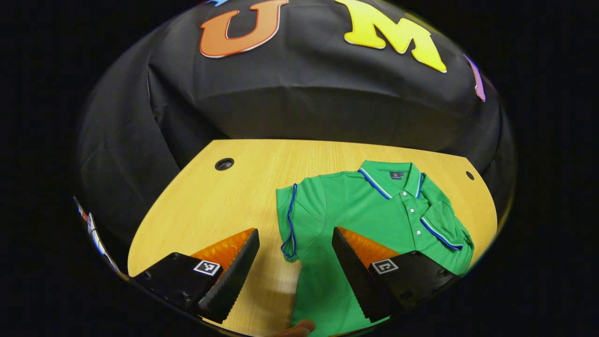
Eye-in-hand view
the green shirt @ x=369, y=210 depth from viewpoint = 227 millimeters
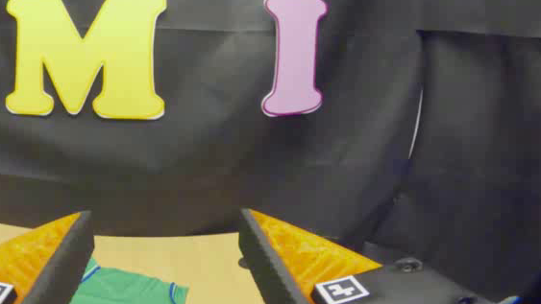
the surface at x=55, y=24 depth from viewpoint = 455 millimeters
